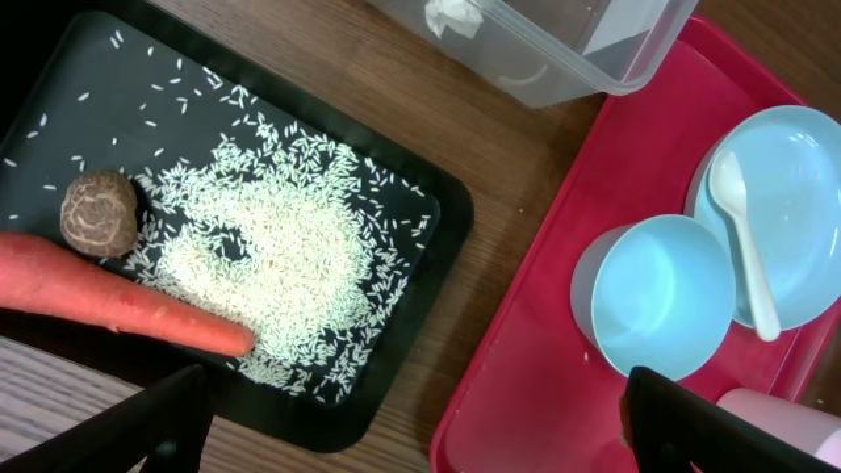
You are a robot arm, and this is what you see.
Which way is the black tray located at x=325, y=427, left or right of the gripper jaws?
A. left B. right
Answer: A
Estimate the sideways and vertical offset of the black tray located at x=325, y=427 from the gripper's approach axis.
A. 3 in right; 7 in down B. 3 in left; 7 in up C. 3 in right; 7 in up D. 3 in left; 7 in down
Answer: D
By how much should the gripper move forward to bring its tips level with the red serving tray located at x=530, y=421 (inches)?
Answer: 6 in
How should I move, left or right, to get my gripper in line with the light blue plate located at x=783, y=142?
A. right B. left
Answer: A
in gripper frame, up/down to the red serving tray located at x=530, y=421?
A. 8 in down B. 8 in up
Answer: A
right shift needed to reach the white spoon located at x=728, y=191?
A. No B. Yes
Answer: B
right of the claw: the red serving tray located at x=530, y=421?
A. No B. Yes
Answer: B
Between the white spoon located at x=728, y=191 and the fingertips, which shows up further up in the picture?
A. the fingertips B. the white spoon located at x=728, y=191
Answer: B
